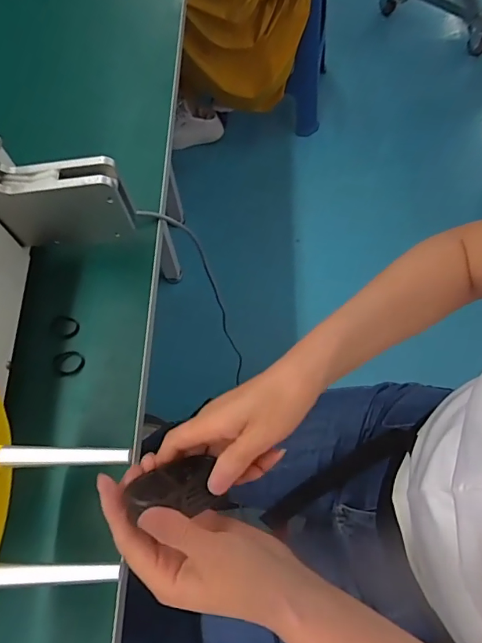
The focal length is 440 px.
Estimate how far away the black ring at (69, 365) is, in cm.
44.3
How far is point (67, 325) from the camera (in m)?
0.458
